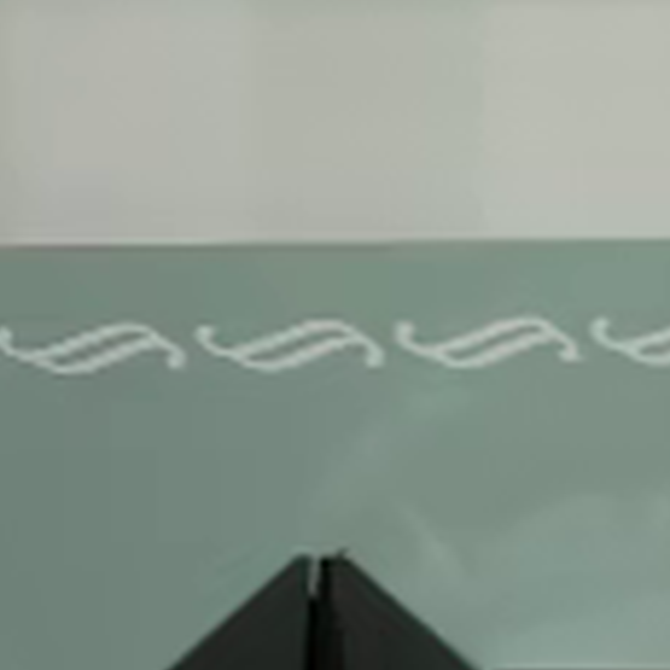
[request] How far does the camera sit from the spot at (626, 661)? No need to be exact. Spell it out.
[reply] twenty-eight centimetres
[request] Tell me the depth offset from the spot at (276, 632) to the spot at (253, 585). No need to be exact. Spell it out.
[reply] ten centimetres
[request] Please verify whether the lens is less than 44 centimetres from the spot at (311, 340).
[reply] yes
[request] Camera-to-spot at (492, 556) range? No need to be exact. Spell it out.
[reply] twenty-seven centimetres
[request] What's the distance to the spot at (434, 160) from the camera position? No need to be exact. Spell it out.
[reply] twenty-four centimetres
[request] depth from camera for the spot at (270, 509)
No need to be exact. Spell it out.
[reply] twenty-six centimetres
